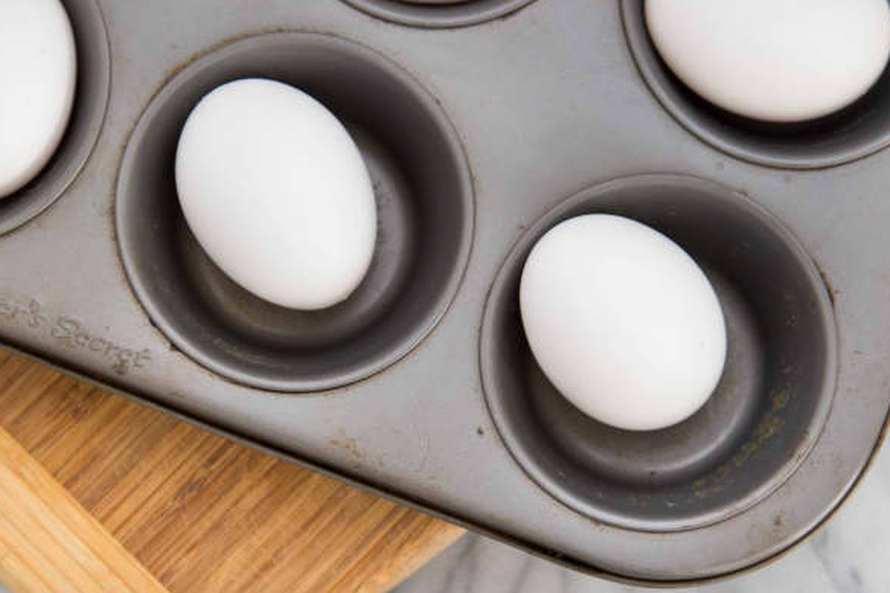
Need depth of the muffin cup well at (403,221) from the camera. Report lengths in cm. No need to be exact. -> 47 cm
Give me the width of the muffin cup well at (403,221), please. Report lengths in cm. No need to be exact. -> 8 cm
